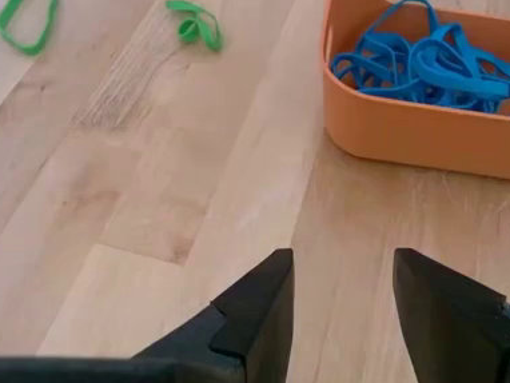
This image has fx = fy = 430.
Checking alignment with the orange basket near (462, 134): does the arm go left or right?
The answer is right.
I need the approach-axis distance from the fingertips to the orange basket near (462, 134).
The orange basket near (462, 134): 0.109 metres.
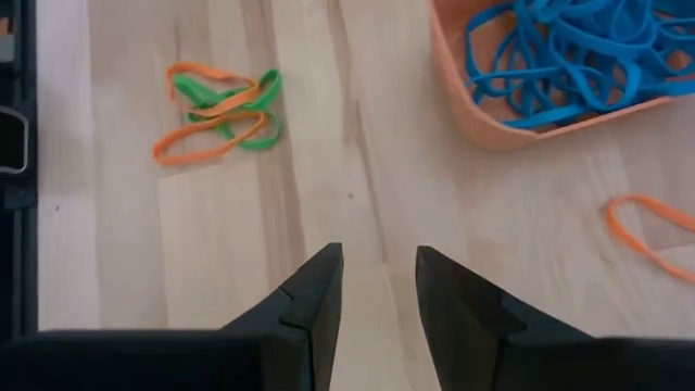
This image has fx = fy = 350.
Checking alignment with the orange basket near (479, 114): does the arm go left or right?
The answer is right.
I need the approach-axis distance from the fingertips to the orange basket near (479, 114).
The orange basket near (479, 114): 0.058 metres.
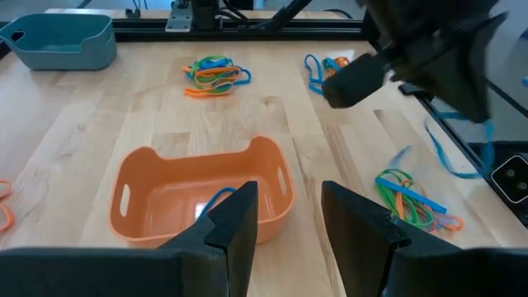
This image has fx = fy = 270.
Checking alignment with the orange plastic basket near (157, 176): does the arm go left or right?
The answer is left.
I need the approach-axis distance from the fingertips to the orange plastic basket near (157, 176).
The orange plastic basket near (157, 176): 0.162 metres.
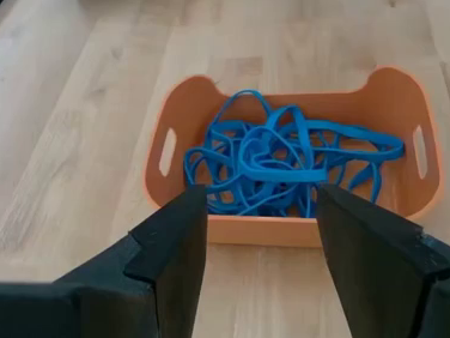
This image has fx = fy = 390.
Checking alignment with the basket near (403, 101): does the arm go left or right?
The answer is right.
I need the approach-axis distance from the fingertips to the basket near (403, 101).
The basket near (403, 101): 0.124 metres.
